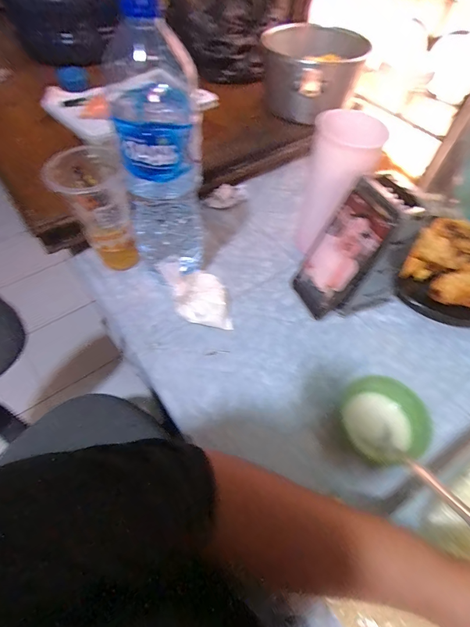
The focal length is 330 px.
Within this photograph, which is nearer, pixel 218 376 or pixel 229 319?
pixel 218 376

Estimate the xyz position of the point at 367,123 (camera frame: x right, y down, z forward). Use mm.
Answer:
(160, -230, 394)

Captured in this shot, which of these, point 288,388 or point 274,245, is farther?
point 274,245

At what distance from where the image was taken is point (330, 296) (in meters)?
0.439

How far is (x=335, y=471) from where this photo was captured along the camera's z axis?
35.6 centimetres

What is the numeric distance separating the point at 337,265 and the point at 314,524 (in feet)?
0.942

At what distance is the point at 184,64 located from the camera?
0.988 feet

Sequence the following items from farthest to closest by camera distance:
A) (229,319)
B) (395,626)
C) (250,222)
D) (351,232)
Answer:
(250,222) > (229,319) > (351,232) > (395,626)

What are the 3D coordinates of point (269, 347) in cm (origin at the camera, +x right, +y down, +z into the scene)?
(4.7, 4.6, 44.1)

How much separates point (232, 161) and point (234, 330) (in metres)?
0.331

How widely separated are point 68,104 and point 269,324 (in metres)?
0.445

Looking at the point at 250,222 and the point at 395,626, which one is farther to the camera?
the point at 250,222

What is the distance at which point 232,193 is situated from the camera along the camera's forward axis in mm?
584

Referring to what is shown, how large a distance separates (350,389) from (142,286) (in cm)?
32.1

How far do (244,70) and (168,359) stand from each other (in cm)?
68.9

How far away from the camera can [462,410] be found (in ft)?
1.317

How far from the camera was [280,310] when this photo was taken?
478mm

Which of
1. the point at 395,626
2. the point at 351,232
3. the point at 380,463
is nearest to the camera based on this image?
the point at 395,626

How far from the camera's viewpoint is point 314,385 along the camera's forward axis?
0.410m

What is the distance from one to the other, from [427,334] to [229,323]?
0.278 meters

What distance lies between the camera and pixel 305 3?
71.3 cm

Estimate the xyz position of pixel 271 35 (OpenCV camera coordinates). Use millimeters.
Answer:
(64, -490, 576)

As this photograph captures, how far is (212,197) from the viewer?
58.4cm
